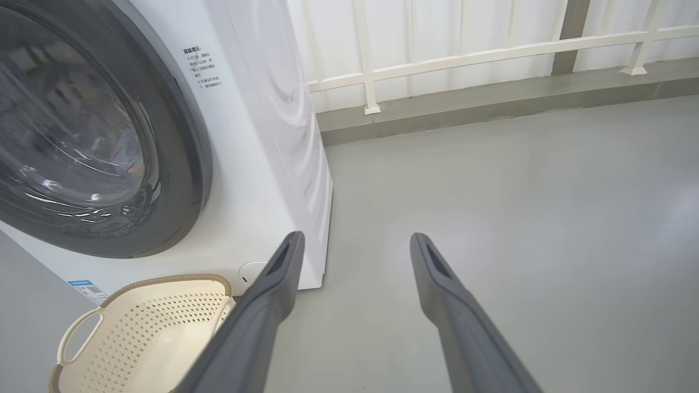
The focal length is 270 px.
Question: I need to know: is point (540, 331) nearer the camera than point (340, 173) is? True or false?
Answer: True

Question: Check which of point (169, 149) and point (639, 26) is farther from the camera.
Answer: Point (639, 26)

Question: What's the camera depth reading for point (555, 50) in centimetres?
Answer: Around 110.8 cm

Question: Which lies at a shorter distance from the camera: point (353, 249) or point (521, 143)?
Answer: Point (353, 249)

